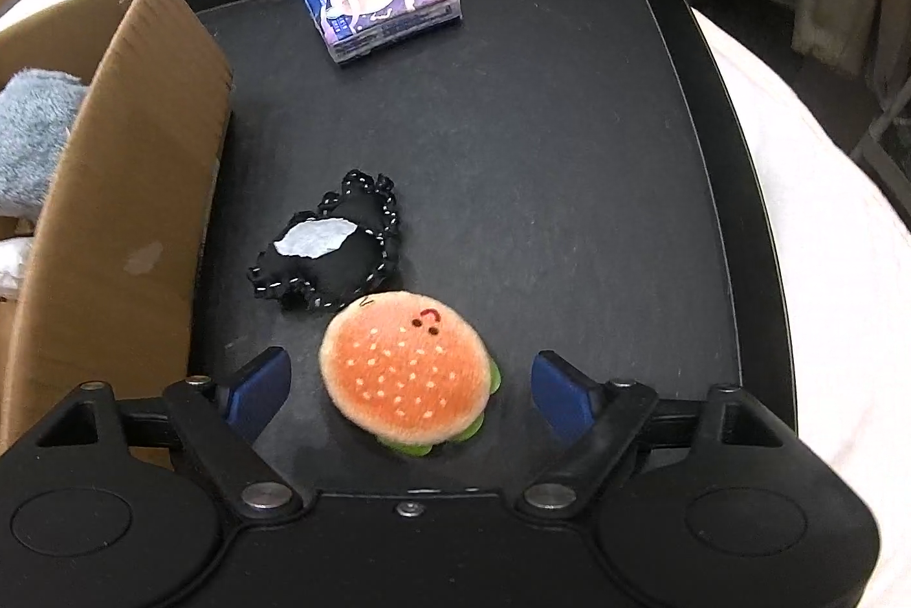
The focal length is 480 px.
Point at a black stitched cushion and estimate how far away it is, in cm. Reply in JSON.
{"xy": [332, 254], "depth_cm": 16.7}
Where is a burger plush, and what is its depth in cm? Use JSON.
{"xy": [407, 377], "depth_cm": 13.5}
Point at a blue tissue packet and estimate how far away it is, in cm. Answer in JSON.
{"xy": [384, 8], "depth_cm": 21.6}
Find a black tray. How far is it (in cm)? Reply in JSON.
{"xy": [591, 176], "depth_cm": 18.8}
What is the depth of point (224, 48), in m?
0.258
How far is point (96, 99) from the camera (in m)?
0.122
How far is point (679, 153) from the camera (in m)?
0.186
